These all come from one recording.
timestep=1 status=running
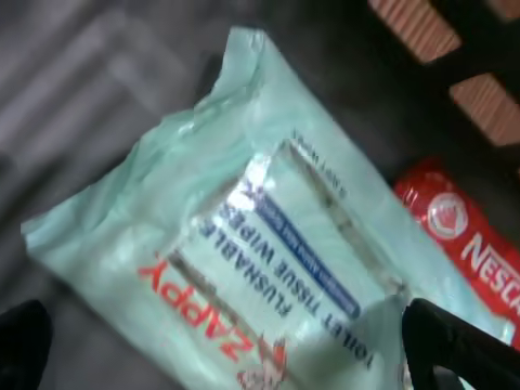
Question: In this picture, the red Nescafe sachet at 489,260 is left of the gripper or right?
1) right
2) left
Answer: 1) right

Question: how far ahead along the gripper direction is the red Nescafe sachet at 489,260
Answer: 2.6 centimeters

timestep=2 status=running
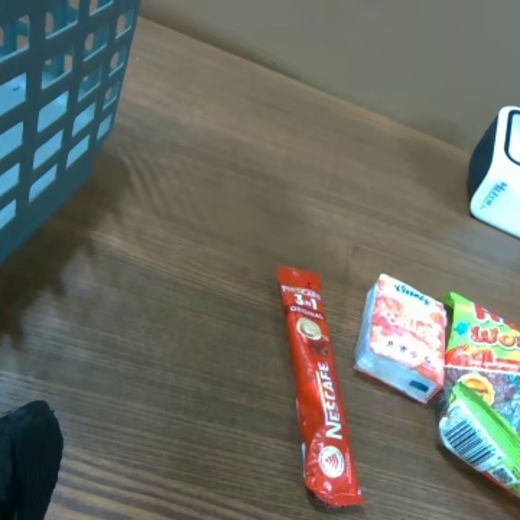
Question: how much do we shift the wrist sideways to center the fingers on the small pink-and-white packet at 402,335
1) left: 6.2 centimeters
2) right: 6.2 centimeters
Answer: 2) right: 6.2 centimeters

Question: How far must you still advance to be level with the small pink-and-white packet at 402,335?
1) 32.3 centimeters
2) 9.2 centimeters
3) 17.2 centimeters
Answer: 3) 17.2 centimeters

